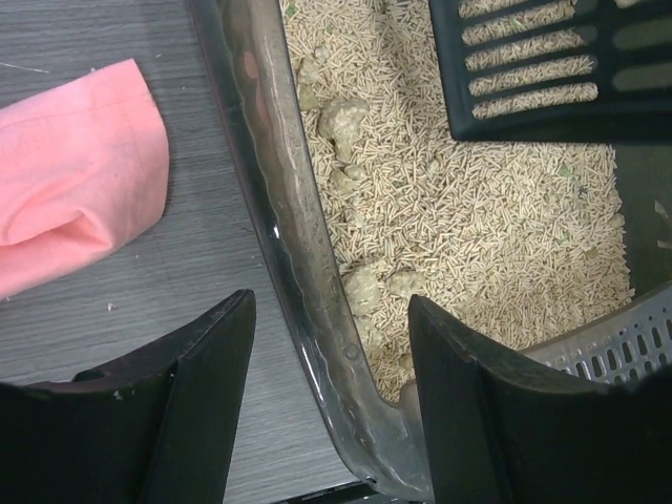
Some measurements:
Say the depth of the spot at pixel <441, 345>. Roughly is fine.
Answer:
4 inches
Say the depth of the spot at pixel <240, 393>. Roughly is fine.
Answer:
5 inches
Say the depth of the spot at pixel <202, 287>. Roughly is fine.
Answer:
10 inches
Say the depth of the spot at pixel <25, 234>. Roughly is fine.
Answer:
8 inches
